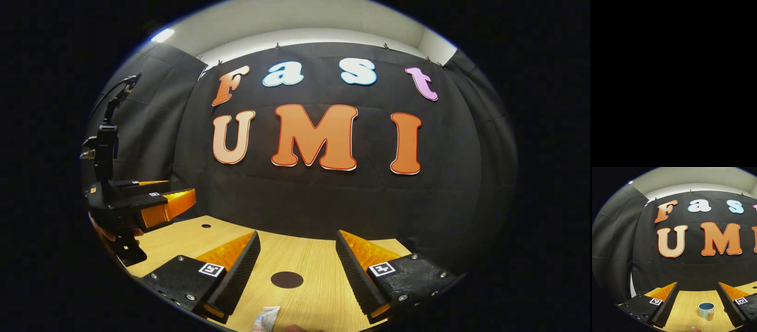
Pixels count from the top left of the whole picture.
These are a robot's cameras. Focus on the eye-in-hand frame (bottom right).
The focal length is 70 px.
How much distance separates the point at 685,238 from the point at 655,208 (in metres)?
0.668

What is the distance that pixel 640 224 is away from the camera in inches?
31.86

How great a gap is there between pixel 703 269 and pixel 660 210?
903 mm

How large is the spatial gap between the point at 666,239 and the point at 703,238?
0.348m

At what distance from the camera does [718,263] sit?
1.718ft

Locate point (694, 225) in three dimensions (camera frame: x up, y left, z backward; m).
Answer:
(0.251, -0.165, -0.607)

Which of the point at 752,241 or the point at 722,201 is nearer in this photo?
the point at 752,241

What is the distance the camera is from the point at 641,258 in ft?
2.456

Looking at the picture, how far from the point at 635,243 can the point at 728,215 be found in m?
1.033

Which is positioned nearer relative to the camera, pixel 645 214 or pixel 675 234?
pixel 675 234

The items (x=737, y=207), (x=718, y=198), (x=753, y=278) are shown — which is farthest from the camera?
(x=718, y=198)

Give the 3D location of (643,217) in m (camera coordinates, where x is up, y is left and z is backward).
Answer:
(0.469, 0.454, -0.833)

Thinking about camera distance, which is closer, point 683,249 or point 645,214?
point 683,249

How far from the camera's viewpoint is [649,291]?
0.701 m

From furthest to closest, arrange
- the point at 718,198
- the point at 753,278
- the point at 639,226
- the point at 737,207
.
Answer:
the point at 639,226
the point at 718,198
the point at 737,207
the point at 753,278

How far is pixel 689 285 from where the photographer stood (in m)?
0.611

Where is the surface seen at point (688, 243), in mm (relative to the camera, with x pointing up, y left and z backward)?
(58, -120, -621)

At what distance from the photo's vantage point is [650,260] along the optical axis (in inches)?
30.34

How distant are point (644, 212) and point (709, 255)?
1.017 meters

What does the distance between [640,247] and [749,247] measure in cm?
111.5

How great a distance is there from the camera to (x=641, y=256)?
752 mm

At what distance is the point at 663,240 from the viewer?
0.719m

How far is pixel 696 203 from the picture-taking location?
0.629 meters
